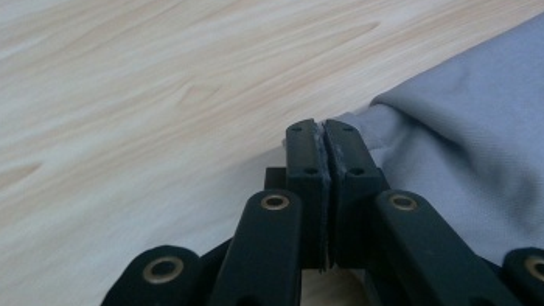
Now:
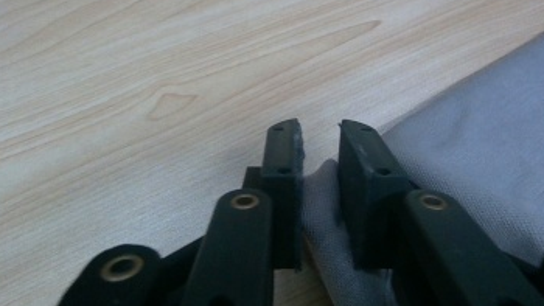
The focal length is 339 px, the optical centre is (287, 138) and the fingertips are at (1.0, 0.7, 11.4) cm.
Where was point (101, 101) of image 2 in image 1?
[137, 94]
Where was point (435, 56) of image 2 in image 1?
[428, 50]
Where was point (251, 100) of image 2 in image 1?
[267, 89]
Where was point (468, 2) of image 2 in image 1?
[455, 5]
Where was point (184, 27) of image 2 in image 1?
[206, 31]
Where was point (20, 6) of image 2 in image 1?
[64, 17]
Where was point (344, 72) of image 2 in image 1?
[348, 65]
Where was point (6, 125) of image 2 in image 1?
[56, 114]
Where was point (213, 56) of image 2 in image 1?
[233, 55]
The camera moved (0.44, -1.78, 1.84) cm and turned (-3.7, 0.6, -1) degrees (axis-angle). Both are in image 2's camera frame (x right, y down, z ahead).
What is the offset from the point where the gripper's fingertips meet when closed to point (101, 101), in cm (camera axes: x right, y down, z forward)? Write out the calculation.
Match in image 1: (137, 94)
Lens distortion: small
Corrected for the turn = (137, 94) rotated by (3.7, -0.6, 1) degrees = (132, 69)
Shift in y = 69 - 101 = -32 px
Pixels from centre = 69 - 138 = -69 px
Depth = (focal length * move down - pixels from centre * move ahead) / shift = (339 * (-1.78) - (-69) * 1.84) / (-32) = (-603.42 - (-126.96)) / (-32) = -476.46 / (-32) = 14.9 cm
Right of the camera = (x - centre x) * depth / focal length = (101 - 287) * 14.9 / 339 = -8.2 cm
Down from the camera = (y - centre y) * depth / focal length = (101 - 138) * 14.9 / 339 = -1.6 cm
Offset = (right, down, depth) - fingertips = (-8.2, -1.6, 14.9) - (1.0, 0.7, 11.4) = (-9.2, -2.3, 3.5) cm
Between the fingers? no
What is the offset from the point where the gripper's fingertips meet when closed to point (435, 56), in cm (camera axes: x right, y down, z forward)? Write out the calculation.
Match in image 1: (428, 50)
Lens distortion: small
Corrected for the turn = (428, 50) rotated by (3.7, -0.6, 1) degrees = (428, 29)
Shift in y = 29 - 56 = -27 px
Pixels from centre = 29 - 138 = -109 px
Depth = (focal length * move down - pixels from centre * move ahead) / shift = (339 * (-1.78) - (-109) * 1.84) / (-27) = (-603.42 - (-200.56)) / (-27) = -402.86 / (-27) = 14.9 cm
Right of the camera = (x - centre x) * depth / focal length = (435 - 287) * 14.9 / 339 = 6.5 cm
Down from the camera = (y - centre y) * depth / focal length = (56 - 138) * 14.9 / 339 = -3.6 cm
Offset = (right, down, depth) - fingertips = (6.5, -3.6, 14.9) - (1.0, 0.7, 11.4) = (5.5, -4.3, 3.5) cm
Between the fingers? no
